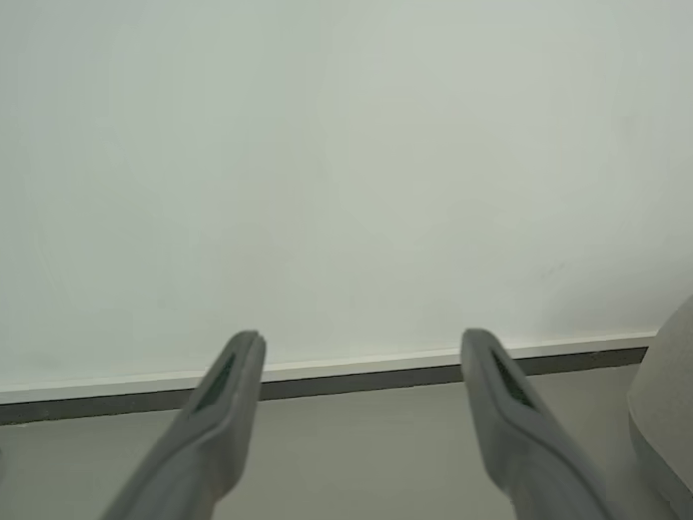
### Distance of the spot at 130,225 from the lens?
62.0 cm.

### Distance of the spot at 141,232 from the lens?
62.7 cm.

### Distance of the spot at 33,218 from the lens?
59.6 cm.

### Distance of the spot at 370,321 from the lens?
74.6 cm.

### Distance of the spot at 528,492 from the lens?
7.2 cm.

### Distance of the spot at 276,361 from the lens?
74.9 cm.

